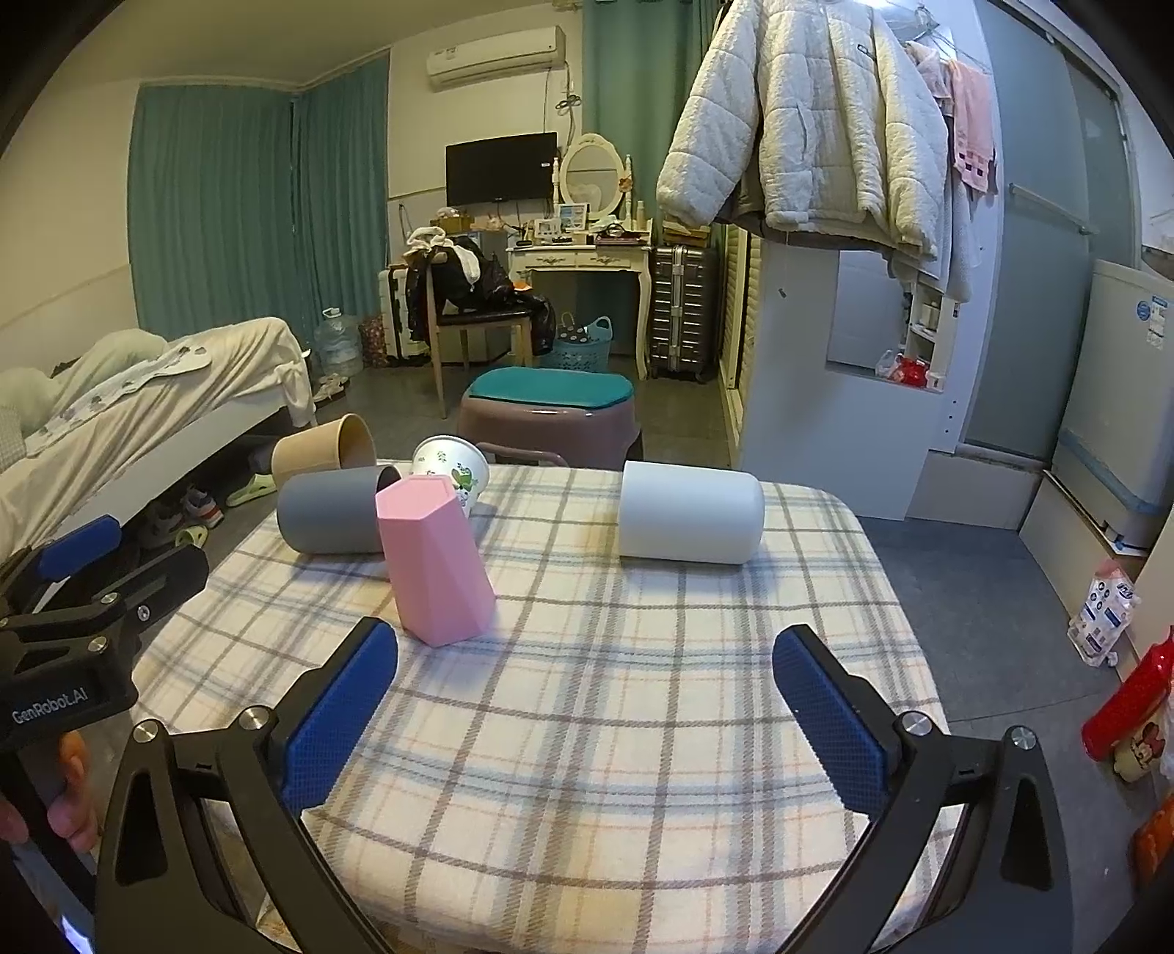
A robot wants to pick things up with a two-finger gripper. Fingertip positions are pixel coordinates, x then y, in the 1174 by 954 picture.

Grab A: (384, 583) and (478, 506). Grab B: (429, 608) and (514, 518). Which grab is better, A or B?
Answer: A

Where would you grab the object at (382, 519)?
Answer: [[368, 558], [486, 527]]

